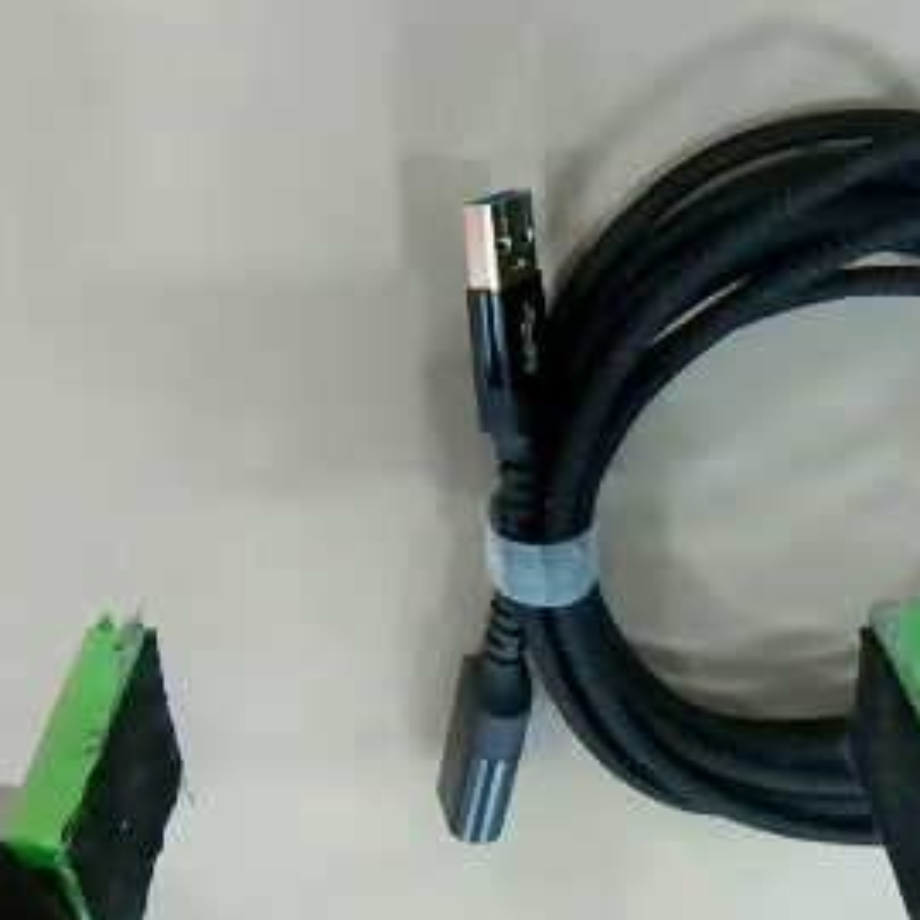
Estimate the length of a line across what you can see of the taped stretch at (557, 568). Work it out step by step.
True size ≈ 1.6 cm
Edge pixels: (488, 566), (597, 570)
Apparent size = √((597 − 488)² + (570 − 566)²) = 109 px
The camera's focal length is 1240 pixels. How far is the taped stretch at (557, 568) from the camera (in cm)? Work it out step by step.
Depth = focal length × true size / apparent size = 1240 × 1.6 / 109 = 18.2 cm
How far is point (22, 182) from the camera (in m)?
0.178
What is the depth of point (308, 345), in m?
0.189
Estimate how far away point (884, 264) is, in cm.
17.8
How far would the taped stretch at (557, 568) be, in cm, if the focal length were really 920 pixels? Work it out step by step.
Depth = focal length × true size / apparent size = 920 × 1.6 / 109 = 13.5 cm
